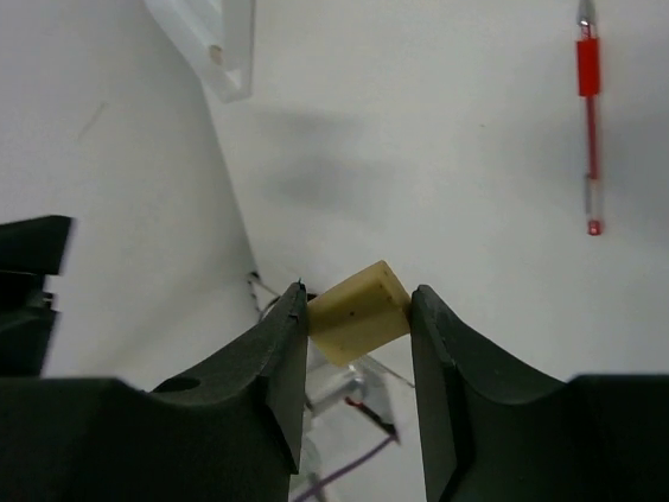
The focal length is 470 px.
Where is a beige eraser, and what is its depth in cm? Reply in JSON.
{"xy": [358, 309], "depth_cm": 14.3}
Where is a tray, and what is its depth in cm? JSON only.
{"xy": [203, 4], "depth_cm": 61.9}
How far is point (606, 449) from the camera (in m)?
0.036
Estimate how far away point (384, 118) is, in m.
0.409
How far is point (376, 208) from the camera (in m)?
0.472
